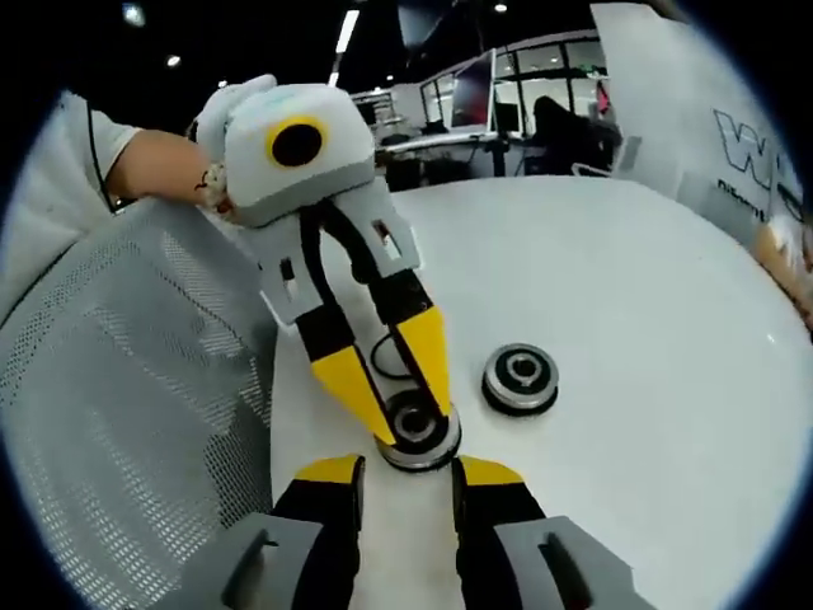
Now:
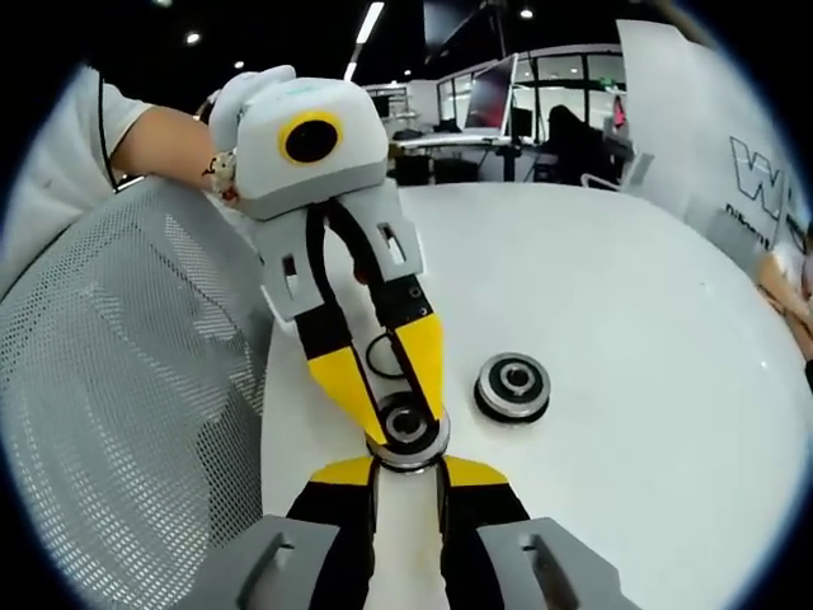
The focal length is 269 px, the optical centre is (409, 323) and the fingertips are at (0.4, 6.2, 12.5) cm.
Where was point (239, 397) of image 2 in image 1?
[248, 410]
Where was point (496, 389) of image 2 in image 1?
[503, 381]
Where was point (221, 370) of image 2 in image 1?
[228, 384]
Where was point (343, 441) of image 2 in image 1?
[352, 444]
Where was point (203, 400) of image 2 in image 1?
[211, 413]
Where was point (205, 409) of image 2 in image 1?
[212, 422]
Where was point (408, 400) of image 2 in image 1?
[415, 399]
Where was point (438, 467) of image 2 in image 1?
[451, 466]
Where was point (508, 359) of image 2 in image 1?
[514, 349]
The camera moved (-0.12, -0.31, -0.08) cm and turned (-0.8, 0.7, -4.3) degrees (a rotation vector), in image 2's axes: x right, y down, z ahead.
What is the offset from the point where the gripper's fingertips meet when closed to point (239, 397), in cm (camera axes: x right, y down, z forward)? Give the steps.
Same point in image 1: (248, 410)
Lens distortion: too large to triangulate
Depth ≈ 16.4 cm
Right of the camera ≈ -12.5 cm
Down from the camera ≈ 5.4 cm
Offset = (right, down, depth) - fingertips = (-12.5, 5.4, 16.4) - (0.4, 6.2, 12.5) = (-12.9, -0.8, 3.9) cm
Is that point where the fingertips would close? no
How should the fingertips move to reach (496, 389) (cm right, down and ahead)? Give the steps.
Same point in image 1: (503, 381)
Lens distortion: small
Corrected for the turn = (503, 381) rotated by (0.8, -0.7, 4.3) degrees = (495, 384)
Disparity in y = 384 - 389 = -5 px, too small to triangulate
Depth ≈ 13.4 cm
Right of the camera ≈ 4.5 cm
Down from the camera ≈ 3.5 cm
Offset = (right, down, depth) - fingertips = (4.5, 3.5, 13.4) - (0.4, 6.2, 12.5) = (4.1, -2.7, 0.9) cm
Is that point where the fingertips would close? no
